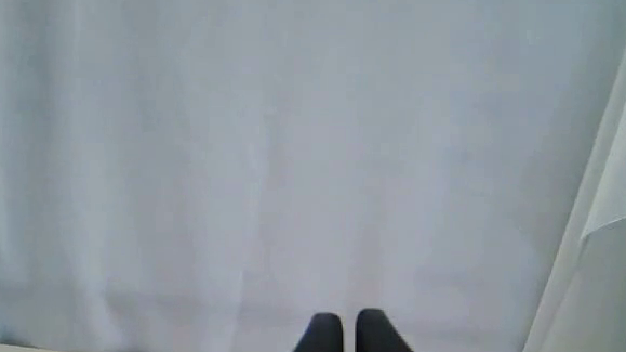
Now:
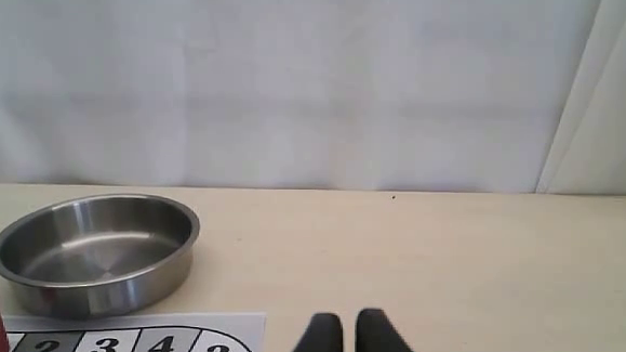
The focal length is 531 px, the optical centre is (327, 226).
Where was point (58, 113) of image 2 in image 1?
[143, 307]
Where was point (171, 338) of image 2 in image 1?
out of view
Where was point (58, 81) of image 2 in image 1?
[149, 286]
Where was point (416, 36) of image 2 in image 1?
[414, 279]
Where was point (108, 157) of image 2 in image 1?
[173, 341]
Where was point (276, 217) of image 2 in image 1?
out of view
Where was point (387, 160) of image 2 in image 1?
out of view
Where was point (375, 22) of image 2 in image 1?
[385, 268]
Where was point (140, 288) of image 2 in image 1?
out of view
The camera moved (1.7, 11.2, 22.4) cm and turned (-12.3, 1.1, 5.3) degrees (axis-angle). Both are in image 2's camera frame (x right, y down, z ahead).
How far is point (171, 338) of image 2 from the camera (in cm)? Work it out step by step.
In image 1: out of view, so can't triangulate
Estimated depth ≈ 43.8 cm
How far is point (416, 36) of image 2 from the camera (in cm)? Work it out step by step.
In image 1: (414, 279)
Lens distortion: small
Without the rotation = (414, 279) rotated by (12.3, -1.1, -5.3) degrees = (403, 157)
Parallax in y = 157 − 36 = 121 px
Pixels from centre = 157 − 226 = -69 px
Depth = (focal length × move down − pixels from centre × move ahead) / parallax = (531 × 11.2 − (-69) × 22.4) / 121 = (5947.2 − (-1545.6)) / 121 = 7492.8 / 121 = 61.9 cm
